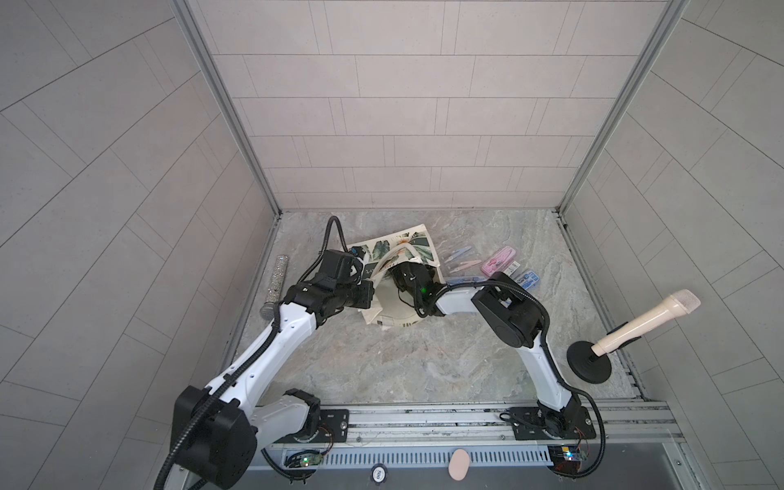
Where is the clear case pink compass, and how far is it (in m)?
(463, 265), 1.034 m
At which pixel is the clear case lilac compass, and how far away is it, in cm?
(454, 254), 106.5 cm
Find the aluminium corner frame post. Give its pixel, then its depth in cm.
(673, 9), 72.1 cm
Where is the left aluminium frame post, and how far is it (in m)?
(184, 11), 0.722 m
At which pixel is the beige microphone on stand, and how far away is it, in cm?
(685, 301), 60.9 cm
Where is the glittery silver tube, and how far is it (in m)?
(279, 273), 0.972 m
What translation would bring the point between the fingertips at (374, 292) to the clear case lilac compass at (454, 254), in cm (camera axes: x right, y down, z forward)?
25.5, -8.5, 25.7
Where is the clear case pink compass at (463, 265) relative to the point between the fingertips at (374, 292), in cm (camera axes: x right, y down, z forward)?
28.0, -4.8, 22.6
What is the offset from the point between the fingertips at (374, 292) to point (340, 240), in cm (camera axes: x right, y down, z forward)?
-7.1, -14.0, -9.6
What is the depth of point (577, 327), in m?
0.902
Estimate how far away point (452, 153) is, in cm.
105.5
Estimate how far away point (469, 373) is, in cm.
82.2
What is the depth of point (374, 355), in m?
0.847
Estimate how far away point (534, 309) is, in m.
0.571
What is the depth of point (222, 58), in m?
0.822
